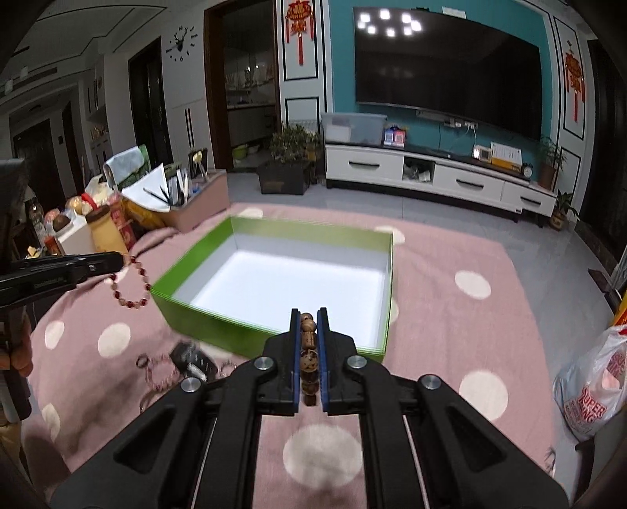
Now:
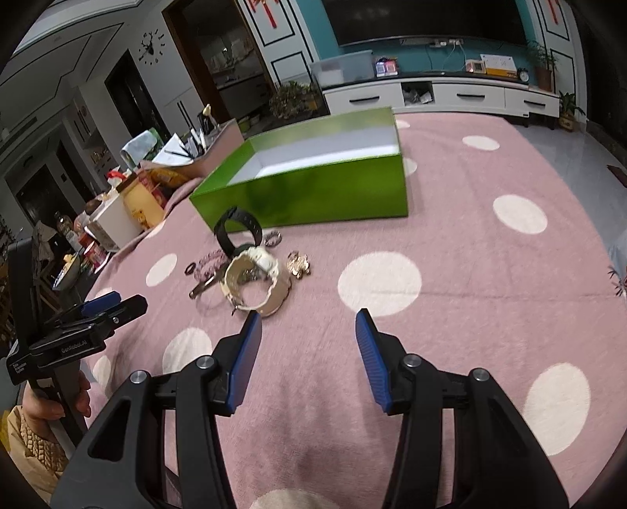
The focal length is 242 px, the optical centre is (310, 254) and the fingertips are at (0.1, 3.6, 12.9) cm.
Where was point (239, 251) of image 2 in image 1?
[191, 374]
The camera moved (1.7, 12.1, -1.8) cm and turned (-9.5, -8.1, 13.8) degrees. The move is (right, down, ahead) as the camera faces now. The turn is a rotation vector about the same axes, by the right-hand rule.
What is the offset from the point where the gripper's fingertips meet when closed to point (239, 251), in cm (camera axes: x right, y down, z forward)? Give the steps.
Same point in image 1: (191, 374)
Lens distortion: too large to triangulate
Estimated depth ≈ 28.3 cm
Right of the camera ≈ -8.5 cm
Down from the camera ≈ -0.3 cm
From the fingertips = (right, down, depth) - fingertips = (-8.5, -0.3, 28.3) - (0.1, 3.6, 12.9) = (-8.6, -3.9, 15.4) cm
Is that point where the fingertips would close? no
